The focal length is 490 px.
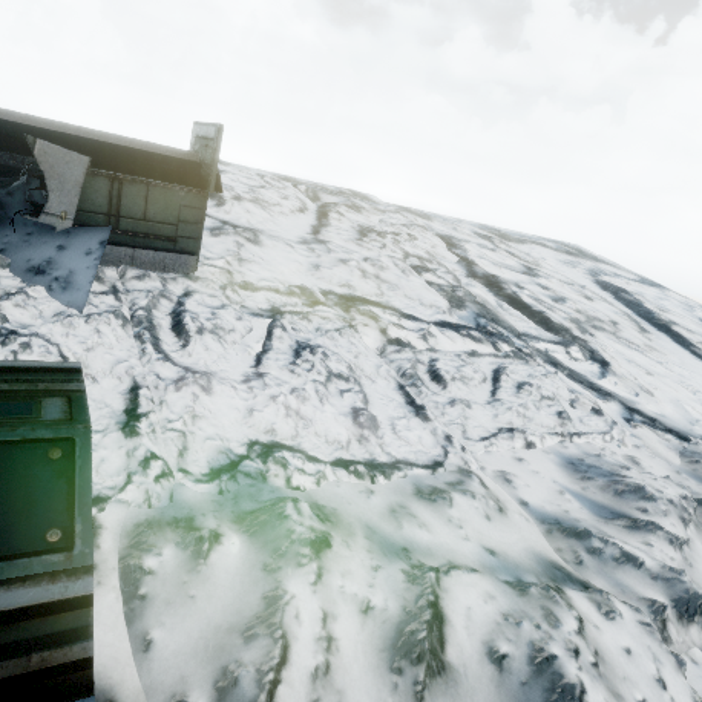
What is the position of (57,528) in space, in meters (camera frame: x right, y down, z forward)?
(-1.57, 0.95, 2.48)

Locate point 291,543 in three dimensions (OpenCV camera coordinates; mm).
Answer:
(-805, 2546, 6473)

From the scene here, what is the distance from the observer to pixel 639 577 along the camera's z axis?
8915 mm

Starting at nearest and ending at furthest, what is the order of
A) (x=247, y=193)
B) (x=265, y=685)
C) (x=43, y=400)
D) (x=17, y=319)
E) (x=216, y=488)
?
(x=43, y=400) < (x=265, y=685) < (x=216, y=488) < (x=17, y=319) < (x=247, y=193)

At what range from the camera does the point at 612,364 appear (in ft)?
65.2

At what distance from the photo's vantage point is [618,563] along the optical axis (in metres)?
9.03

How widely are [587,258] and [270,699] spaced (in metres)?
43.9

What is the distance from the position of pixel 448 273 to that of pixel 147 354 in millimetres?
16467

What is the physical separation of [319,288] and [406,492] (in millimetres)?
9158

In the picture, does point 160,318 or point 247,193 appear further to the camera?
point 247,193

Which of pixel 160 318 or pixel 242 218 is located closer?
pixel 160 318

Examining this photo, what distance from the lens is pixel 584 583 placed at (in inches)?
337

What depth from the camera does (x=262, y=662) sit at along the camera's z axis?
5.17 metres

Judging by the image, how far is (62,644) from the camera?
91.2 inches

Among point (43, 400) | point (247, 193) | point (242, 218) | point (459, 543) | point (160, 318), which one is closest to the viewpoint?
point (43, 400)

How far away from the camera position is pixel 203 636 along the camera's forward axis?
17.7 ft

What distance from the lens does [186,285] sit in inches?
529

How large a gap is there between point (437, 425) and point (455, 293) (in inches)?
411

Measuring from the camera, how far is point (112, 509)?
21.6 ft

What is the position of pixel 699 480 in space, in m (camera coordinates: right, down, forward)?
(8.79, 3.29, 13.59)

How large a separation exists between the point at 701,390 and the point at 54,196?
23804 mm

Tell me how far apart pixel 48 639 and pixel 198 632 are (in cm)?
360

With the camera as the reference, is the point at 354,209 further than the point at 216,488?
Yes
